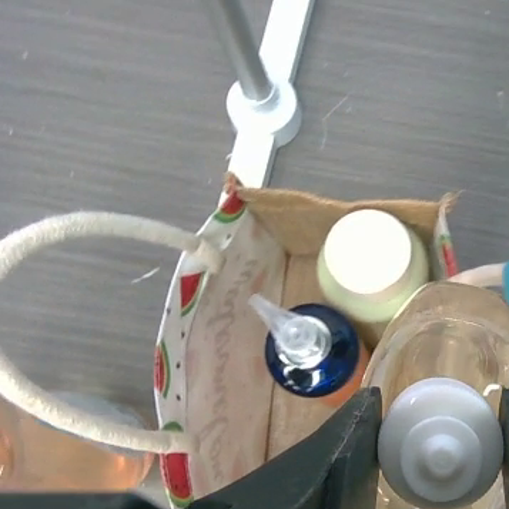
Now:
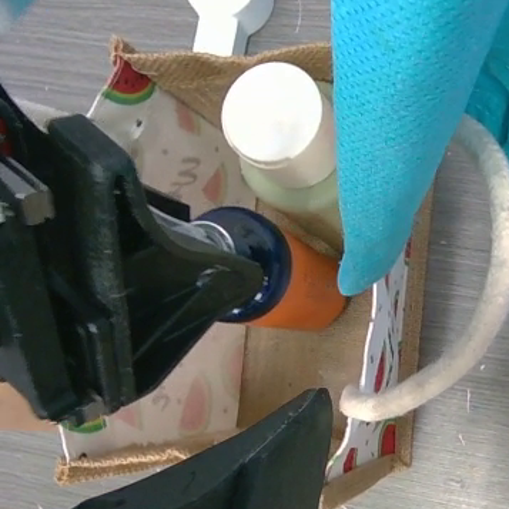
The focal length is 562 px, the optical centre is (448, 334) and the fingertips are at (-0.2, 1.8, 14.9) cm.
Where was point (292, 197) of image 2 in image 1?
[363, 310]
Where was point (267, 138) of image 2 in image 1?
[363, 269]
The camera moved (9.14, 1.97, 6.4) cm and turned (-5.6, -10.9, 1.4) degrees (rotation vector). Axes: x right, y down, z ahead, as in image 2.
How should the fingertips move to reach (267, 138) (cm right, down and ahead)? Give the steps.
In image 1: (363, 269)
Lens distortion: small
Without the rotation = (363, 269) rotated by (5.6, 10.9, -1.4) degrees = (468, 214)
Disparity in x = 468 - 267 = 201 px
Pixels from centre = 468 - 448 = 20 px
Depth = (focal length · move right - pixels from centre · move ahead) / disparity = (562 · 9.14 - 20 · 6.4) / 201 = (5136.68 - 128) / 201 = 5008.68 / 201 = 24.9 cm
Right of the camera = (x - centre x) · depth / focal length = (267 - 448) · 24.9 / 562 = -8.0 cm
Down from the camera = (y - centre y) · depth / focal length = (138 - 334) · 24.9 / 562 = -8.7 cm
From the fingertips = (right, down, depth) - fingertips = (-8.0, -8.7, 24.9) - (-0.2, 1.8, 14.9) = (-7.8, -10.5, 10.0) cm
Between the fingers? no
